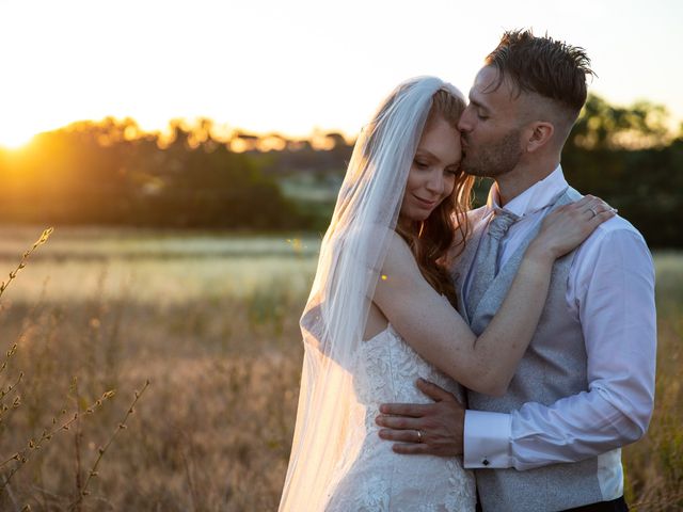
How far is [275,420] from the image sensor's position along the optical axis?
5.99m

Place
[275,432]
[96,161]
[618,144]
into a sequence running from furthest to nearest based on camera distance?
1. [618,144]
2. [96,161]
3. [275,432]

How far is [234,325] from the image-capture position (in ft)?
39.4

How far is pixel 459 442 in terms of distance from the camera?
2.80 metres

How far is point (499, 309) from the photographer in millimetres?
2725

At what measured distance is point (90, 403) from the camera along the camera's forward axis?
5617mm

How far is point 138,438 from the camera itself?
586 centimetres

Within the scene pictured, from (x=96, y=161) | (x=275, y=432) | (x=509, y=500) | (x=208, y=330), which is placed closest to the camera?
(x=509, y=500)

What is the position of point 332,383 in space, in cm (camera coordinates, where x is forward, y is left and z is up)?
(306, 3, -48)

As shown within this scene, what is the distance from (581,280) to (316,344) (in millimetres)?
1035

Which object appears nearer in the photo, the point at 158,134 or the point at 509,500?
the point at 509,500

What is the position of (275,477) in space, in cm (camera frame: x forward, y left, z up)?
(489, 39, -133)

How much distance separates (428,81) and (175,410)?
456cm

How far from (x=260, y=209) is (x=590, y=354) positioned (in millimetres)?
43363

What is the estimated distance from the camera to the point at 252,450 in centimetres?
579

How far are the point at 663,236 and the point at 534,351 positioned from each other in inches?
1569

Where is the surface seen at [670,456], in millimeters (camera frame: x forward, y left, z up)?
(3971, -1604, -975)

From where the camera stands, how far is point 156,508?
472cm

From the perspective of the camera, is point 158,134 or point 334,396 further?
point 158,134

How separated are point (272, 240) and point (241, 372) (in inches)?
938

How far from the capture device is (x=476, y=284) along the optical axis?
2.98m

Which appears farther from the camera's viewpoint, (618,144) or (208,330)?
(618,144)

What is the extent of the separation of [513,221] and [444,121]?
467 mm
